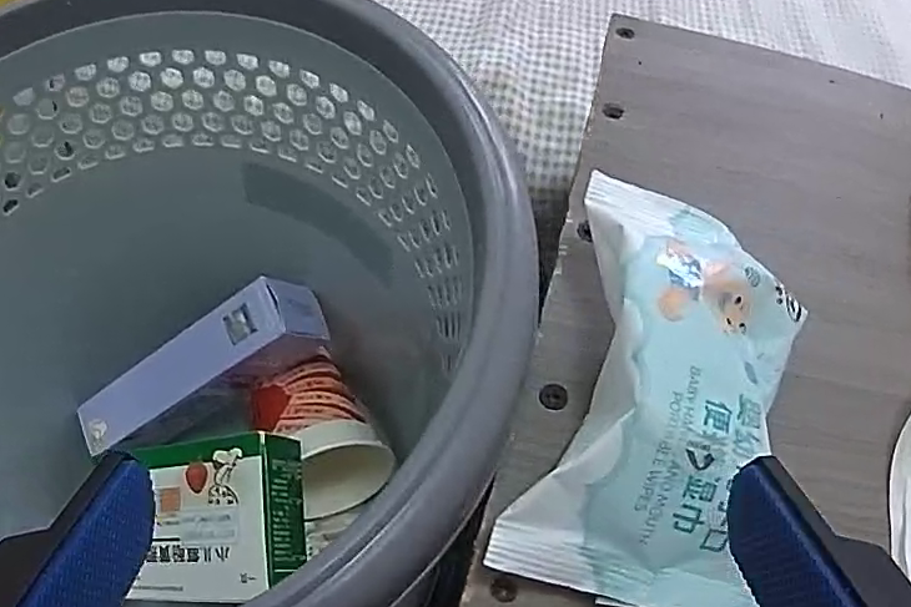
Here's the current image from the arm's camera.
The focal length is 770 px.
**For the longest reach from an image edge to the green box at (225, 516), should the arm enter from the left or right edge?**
right

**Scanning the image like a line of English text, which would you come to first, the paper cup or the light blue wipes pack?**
the paper cup

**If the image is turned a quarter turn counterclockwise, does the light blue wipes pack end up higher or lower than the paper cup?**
higher

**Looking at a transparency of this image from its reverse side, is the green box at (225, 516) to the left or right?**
right

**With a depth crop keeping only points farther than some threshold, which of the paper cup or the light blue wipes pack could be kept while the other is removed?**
the paper cup

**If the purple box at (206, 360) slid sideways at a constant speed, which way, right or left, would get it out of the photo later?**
right

